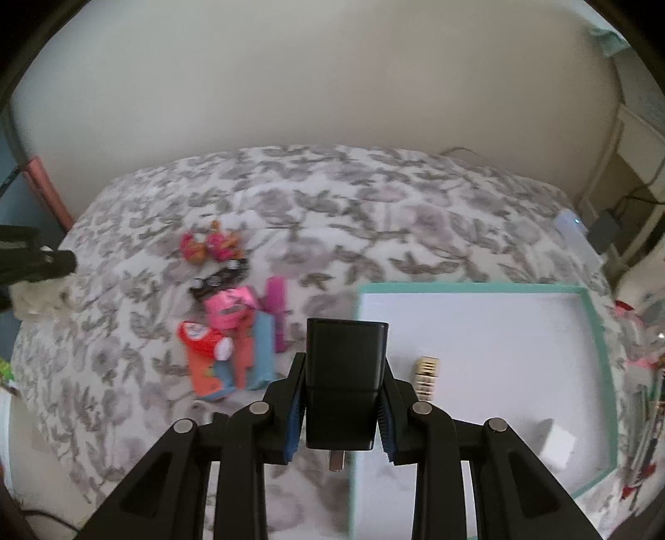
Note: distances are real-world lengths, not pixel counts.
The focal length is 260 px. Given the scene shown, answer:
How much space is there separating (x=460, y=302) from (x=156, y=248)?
395 mm

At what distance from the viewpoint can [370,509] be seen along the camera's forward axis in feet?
0.477

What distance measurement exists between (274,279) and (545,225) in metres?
0.407

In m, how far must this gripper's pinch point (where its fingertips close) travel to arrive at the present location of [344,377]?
0.043

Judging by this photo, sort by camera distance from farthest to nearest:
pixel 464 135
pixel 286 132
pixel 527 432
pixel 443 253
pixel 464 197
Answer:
1. pixel 286 132
2. pixel 464 135
3. pixel 464 197
4. pixel 443 253
5. pixel 527 432

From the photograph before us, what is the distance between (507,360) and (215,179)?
515 millimetres

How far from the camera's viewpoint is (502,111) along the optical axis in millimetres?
306

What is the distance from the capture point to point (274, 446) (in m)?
0.062

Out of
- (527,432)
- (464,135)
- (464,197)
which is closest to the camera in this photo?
(527,432)

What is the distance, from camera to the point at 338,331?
0.286ft

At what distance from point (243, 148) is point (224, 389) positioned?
19.80 inches

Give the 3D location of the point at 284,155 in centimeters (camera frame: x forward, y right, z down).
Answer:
(41.7, -9.6, -25.2)

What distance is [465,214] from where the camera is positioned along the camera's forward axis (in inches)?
12.07

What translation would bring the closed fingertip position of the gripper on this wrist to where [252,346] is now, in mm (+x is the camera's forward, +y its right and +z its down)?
(71, -71, 8)

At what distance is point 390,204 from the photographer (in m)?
0.311

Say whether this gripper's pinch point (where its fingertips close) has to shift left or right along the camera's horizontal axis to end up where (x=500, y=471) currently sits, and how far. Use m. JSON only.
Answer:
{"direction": "right", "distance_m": 0.041}

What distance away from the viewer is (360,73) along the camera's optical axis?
0.322 meters

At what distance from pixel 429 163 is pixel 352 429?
427mm

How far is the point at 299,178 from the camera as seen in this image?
1.203ft

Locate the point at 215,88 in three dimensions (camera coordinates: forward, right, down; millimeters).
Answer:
(358, -251, -422)

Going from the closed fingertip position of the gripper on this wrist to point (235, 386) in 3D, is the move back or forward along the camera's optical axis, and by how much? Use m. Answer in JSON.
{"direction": "forward", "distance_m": 0.069}

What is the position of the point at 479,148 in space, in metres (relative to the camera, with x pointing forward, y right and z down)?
(0.381, 0.275, -0.279)

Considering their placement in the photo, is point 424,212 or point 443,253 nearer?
point 443,253

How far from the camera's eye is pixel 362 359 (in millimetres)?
88

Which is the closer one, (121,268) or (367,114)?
(121,268)

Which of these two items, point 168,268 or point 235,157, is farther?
point 235,157

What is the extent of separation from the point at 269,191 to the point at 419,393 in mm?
331
